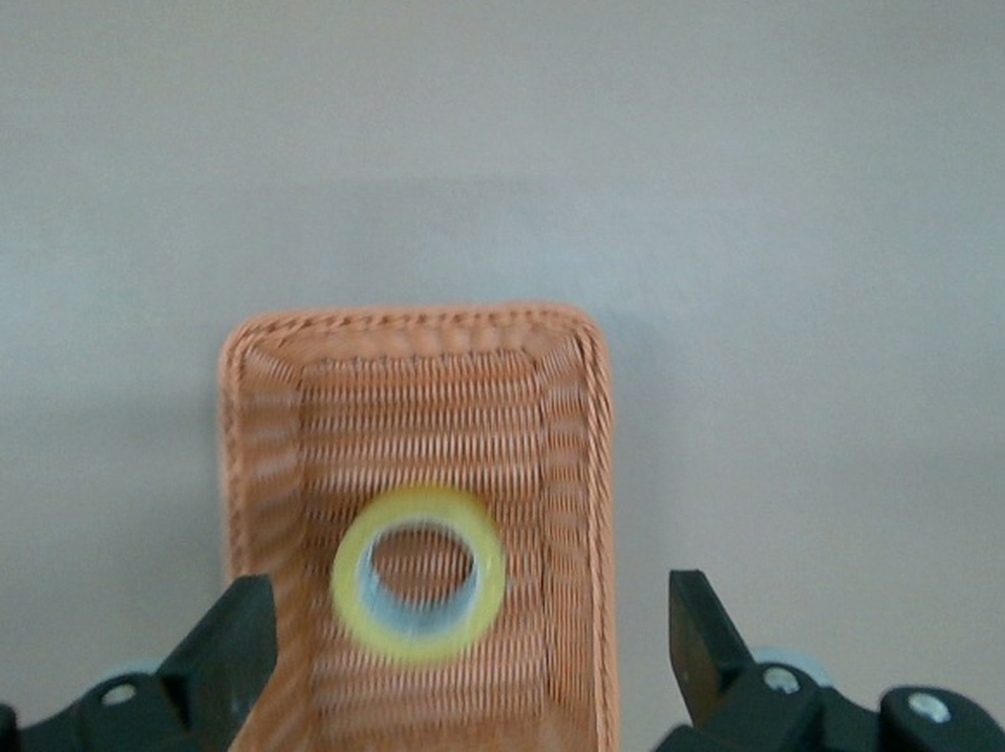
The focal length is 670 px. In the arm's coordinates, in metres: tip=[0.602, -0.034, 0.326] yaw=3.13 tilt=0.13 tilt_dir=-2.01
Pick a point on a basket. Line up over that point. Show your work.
Basket: at (348, 407)
Where the gripper would land: (474, 423)
Error right in the image ≈ -0.089 m
Error up in the image ≈ 0.013 m
Image right, in the arm's axes = (cos(yaw), sin(yaw)) = (cos(3.13), sin(3.13)) = (-1.000, 0.012)
Image up, in the arm's axes = (-sin(yaw), cos(yaw)) = (-0.012, -1.000)
Move = error right · image right + error up · image up = -0.089 · (-1.000, 0.012) + 0.013 · (-0.012, -1.000) = (0.089, -0.014) m
Goal = tip + move = (0.602, -0.034) + (0.089, -0.014) = (0.691, -0.048) m
Length of the move = √(0.089² + (-0.014)²) = 0.090 m
Already lined up (within 0.02 m)? 0.090 ≥ 0.02, so no
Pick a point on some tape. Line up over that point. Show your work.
Tape: at (405, 631)
Where the gripper would land: (474, 423)
Error right in the image ≈ -0.048 m
Error up in the image ≈ -0.134 m
Image right, in the arm's axes = (cos(yaw), sin(yaw)) = (cos(3.13), sin(3.13)) = (-1.000, 0.012)
Image up, in the arm's axes = (-sin(yaw), cos(yaw)) = (-0.012, -1.000)
Move = error right · image right + error up · image up = -0.048 · (-1.000, 0.012) + (-0.134) · (-0.012, -1.000) = (0.050, 0.133) m
Goal = tip + move = (0.602, -0.034) + (0.050, 0.133) = (0.652, 0.099) m
Length of the move = √(0.050² + 0.133²) = 0.142 m
Already lined up (within 0.02 m)? 0.142 ≥ 0.02, so no
